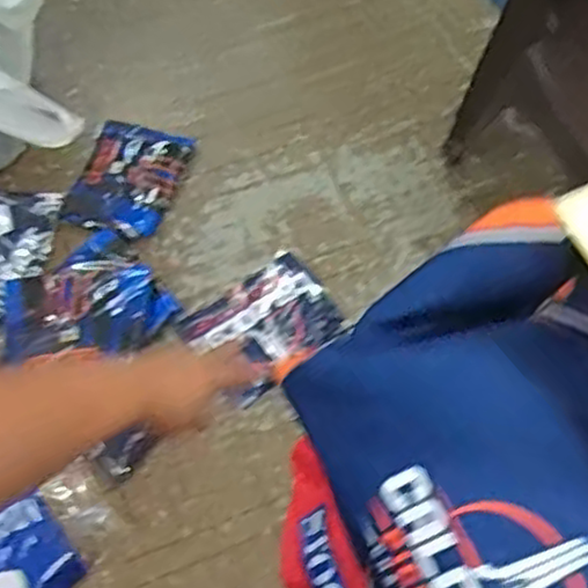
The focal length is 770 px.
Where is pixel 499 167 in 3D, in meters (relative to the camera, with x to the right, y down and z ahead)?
(0.403, -0.249, 1.493)

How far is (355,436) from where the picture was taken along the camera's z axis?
738 mm

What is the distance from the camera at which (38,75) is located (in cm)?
170.3

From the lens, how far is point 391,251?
1473 millimetres

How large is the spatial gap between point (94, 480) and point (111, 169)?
0.61 m

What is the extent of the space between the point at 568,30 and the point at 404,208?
18.46 inches

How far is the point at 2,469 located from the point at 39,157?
1.22 meters

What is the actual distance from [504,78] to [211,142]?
626 millimetres

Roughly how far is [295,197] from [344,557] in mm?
877

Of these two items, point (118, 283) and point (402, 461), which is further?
point (118, 283)

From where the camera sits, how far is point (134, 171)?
1537mm

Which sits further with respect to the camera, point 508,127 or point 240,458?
point 508,127

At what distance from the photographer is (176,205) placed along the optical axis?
5.008 feet

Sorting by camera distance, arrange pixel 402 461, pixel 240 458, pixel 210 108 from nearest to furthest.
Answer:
pixel 402 461, pixel 240 458, pixel 210 108

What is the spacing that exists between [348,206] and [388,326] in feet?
2.49

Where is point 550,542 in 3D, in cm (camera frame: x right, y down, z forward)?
(22.1, 21.4, 66.5)

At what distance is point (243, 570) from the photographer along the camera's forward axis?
1.23 metres

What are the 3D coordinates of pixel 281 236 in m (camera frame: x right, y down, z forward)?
(-0.023, -0.110, 1.481)

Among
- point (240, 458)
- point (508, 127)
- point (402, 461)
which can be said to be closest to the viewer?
point (402, 461)

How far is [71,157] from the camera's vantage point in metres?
1.57

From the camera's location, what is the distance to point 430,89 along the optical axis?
1.66 meters

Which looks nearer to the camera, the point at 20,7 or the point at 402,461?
the point at 402,461

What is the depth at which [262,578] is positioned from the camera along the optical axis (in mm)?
1228
